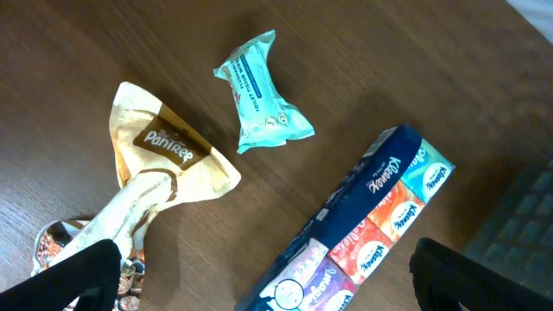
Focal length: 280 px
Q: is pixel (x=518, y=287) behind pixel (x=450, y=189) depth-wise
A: no
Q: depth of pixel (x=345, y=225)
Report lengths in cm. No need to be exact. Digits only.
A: 27
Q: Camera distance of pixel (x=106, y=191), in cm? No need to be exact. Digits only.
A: 30
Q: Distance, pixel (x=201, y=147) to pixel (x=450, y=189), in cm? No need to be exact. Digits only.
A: 31
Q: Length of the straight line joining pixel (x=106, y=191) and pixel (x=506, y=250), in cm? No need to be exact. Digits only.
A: 46
